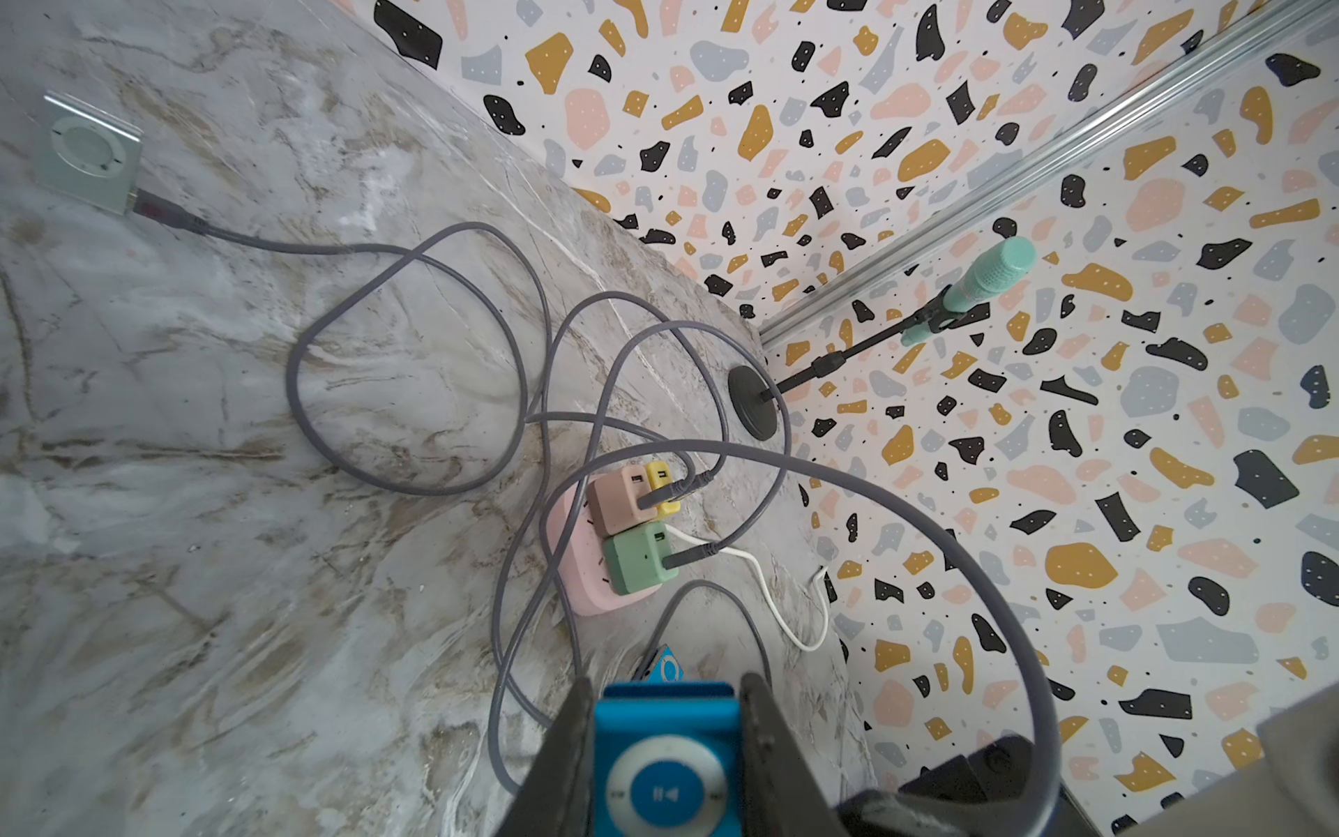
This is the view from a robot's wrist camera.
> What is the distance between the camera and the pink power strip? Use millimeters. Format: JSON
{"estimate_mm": 333}
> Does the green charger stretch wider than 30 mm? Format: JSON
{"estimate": true}
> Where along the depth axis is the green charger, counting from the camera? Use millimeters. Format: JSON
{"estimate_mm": 330}
